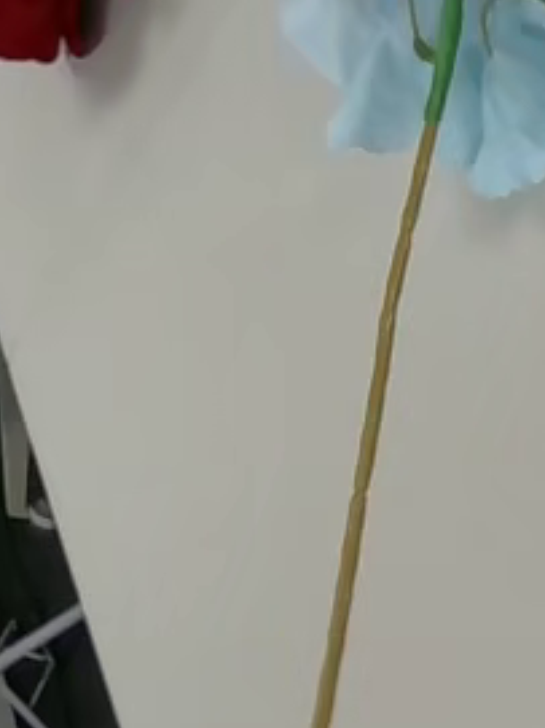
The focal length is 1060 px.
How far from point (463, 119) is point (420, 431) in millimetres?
95

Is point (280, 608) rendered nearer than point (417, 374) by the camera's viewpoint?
No

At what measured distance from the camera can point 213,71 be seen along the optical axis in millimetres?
427

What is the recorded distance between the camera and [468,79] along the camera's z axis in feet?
0.971

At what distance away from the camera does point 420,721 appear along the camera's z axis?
1.055 ft

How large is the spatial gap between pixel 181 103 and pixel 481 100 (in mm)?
179

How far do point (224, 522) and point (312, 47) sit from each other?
180mm

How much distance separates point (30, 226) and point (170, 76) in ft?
0.416

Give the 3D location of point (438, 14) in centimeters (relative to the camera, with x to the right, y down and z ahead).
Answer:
(4.5, -9.4, 29.0)

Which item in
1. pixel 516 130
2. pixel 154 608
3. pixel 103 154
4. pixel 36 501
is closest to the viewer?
pixel 516 130

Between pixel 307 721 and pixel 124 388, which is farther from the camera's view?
pixel 124 388

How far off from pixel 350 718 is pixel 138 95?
27.5cm

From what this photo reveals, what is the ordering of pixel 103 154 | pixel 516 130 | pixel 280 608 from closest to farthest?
pixel 516 130 → pixel 280 608 → pixel 103 154

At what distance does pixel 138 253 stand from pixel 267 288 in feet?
0.292

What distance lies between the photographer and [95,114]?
49.6cm

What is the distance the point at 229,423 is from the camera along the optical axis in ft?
1.335

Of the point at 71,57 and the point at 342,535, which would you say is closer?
the point at 342,535

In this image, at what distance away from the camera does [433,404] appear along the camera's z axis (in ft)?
1.069

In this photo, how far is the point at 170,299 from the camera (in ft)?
1.451

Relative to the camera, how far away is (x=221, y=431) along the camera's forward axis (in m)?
0.410

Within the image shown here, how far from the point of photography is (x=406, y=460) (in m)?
0.333

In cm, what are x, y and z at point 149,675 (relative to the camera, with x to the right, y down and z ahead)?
(-5.1, 13.1, 44.0)

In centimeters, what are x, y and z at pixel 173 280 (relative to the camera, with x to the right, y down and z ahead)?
(-3.9, -3.3, 44.1)
